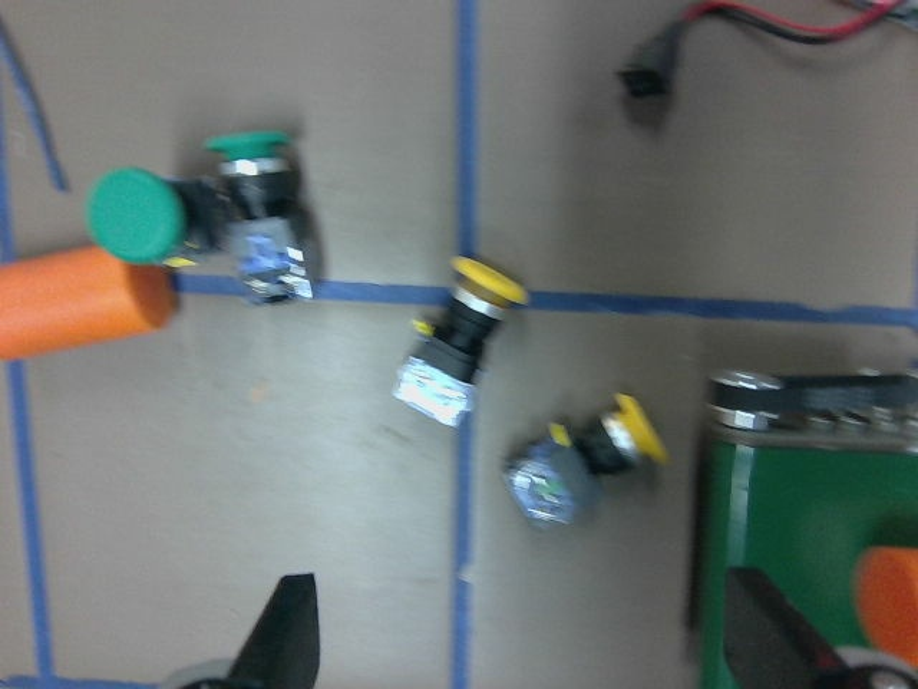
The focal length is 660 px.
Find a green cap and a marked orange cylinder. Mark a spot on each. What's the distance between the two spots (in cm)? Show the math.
Green cap: at (135, 214), depth ≈ 26.8 cm
Marked orange cylinder: at (887, 570), depth ≈ 28.7 cm
Offset across the image ≈ 35.0 cm
Depth offset = 28.7 - 26.8 = 1.9 cm
Distance = √(offset across the image² + depth offset²) = √(35.0² + 1.9²) = 35.1 cm
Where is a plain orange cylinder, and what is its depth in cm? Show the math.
Pixel: (78, 297)
Edges: (72, 249), (91, 342)
Span in the image = √((91 - 72)² + (342 - 249)²) = 95 px
Physical span ≈ 4.5 cm
Depth = focal length × physical span / span in the image = 660 × 4.5 / 95 = 31.3 cm
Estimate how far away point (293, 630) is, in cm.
12.6
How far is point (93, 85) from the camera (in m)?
0.332
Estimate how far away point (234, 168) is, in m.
0.304
